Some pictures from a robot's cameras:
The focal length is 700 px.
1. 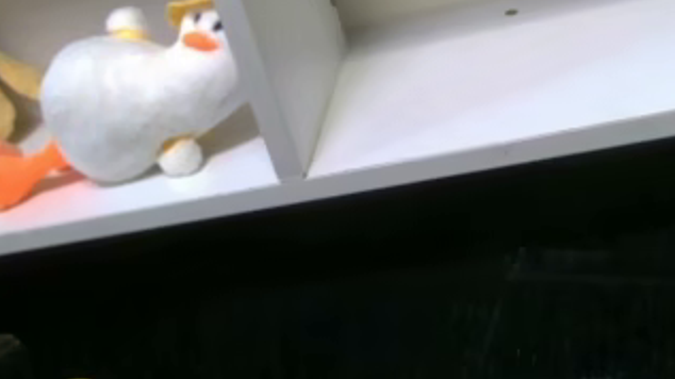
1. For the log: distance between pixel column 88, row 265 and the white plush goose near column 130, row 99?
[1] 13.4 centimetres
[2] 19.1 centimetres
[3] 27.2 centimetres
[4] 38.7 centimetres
[2] 19.1 centimetres
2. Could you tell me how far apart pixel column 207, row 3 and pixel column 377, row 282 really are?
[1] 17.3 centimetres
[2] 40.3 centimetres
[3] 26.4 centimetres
[1] 17.3 centimetres
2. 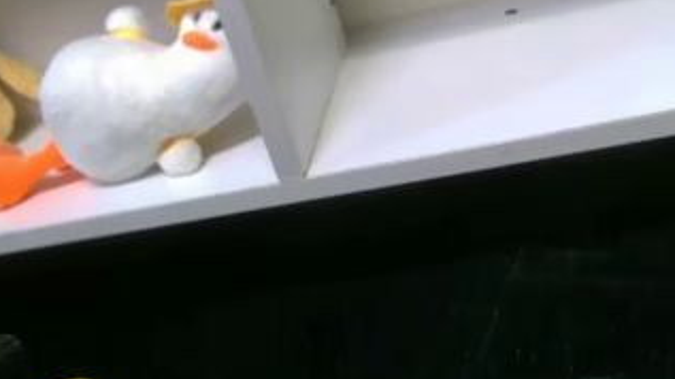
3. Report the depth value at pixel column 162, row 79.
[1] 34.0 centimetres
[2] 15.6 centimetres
[1] 34.0 centimetres
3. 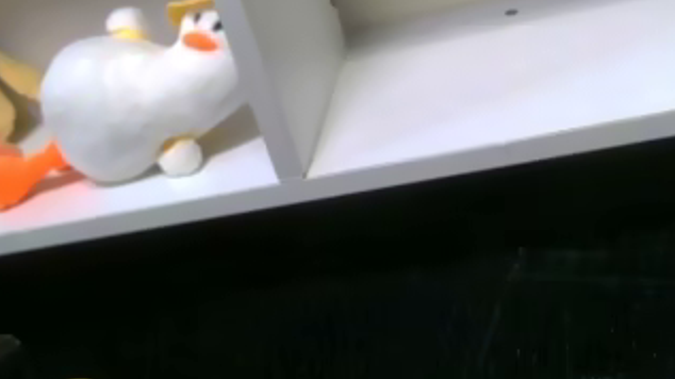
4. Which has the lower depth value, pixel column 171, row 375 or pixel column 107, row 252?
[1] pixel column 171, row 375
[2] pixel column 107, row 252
[1] pixel column 171, row 375
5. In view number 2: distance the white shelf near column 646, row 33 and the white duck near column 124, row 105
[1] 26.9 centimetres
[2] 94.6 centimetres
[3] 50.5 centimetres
[1] 26.9 centimetres
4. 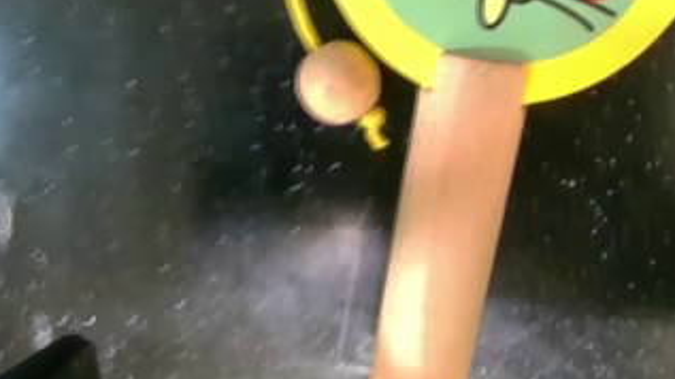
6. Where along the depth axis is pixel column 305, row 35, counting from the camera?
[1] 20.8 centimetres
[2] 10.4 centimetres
[2] 10.4 centimetres
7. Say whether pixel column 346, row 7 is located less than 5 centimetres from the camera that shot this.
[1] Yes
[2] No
[2] No
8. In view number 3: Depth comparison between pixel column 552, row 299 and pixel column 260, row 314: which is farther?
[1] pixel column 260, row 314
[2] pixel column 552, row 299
[1] pixel column 260, row 314
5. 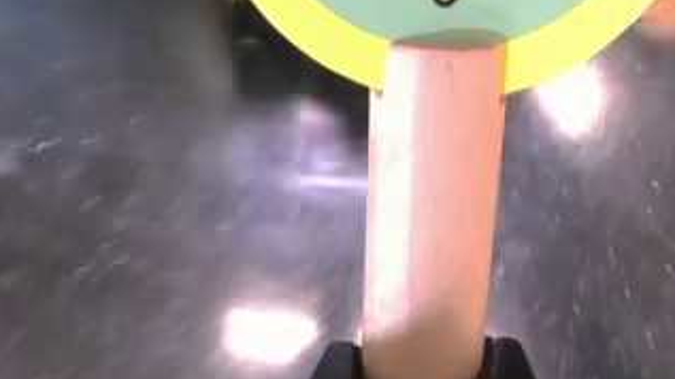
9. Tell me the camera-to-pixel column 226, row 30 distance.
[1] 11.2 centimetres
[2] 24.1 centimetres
[1] 11.2 centimetres
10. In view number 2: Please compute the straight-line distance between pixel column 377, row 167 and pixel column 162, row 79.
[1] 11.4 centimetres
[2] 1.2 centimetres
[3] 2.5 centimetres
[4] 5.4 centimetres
[1] 11.4 centimetres
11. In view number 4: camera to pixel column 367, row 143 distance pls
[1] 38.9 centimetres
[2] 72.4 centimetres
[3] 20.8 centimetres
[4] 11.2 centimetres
[4] 11.2 centimetres
